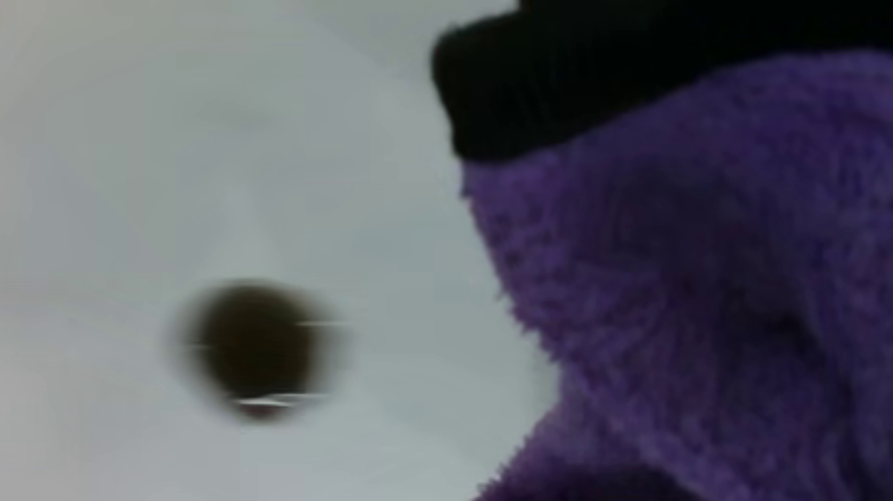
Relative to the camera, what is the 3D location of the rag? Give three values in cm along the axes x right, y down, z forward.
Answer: (3.0, 1.0, 11.0)
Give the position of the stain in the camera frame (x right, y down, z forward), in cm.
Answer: (-3.0, 1.7, 22.1)
